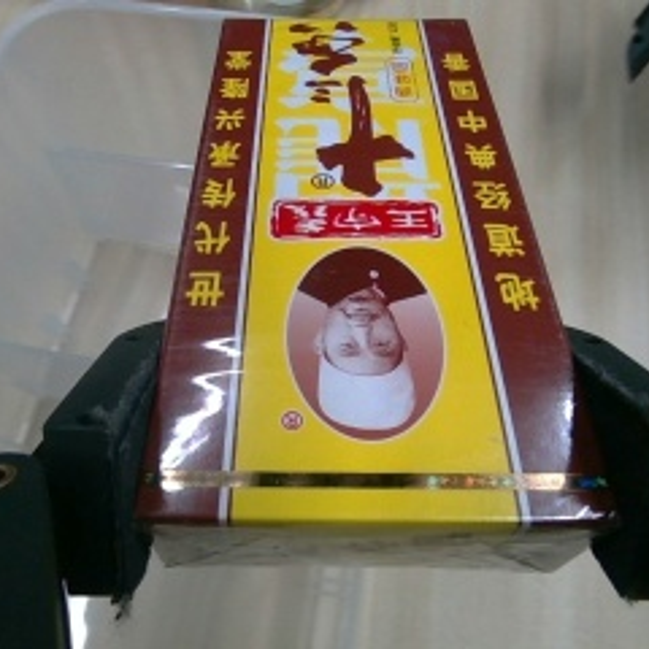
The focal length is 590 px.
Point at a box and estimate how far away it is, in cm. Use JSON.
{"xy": [371, 439], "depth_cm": 7.1}
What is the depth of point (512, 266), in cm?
8.7
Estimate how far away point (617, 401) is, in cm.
7.1
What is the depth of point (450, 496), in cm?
6.8
